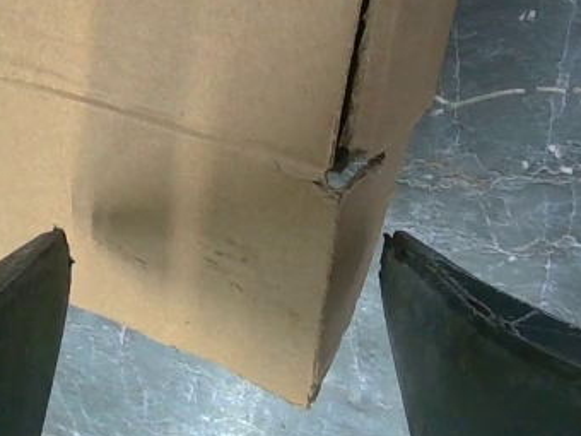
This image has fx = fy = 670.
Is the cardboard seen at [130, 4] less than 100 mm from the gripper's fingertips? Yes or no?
Yes
